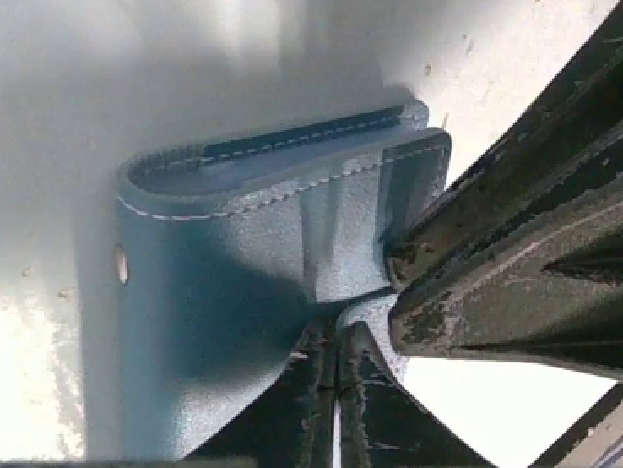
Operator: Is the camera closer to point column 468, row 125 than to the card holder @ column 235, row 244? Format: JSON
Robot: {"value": false}
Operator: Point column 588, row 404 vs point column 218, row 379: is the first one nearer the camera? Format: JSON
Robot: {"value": false}
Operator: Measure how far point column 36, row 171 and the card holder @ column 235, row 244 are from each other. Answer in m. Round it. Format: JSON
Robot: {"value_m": 0.03}
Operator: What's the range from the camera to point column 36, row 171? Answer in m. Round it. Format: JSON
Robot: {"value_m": 0.11}
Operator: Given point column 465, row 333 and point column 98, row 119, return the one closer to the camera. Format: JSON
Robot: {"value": "point column 98, row 119"}
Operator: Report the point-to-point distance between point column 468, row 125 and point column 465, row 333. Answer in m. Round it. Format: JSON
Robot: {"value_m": 0.06}
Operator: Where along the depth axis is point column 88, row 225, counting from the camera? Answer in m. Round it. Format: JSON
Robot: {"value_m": 0.12}
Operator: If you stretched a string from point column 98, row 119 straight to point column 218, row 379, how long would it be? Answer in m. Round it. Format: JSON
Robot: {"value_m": 0.05}
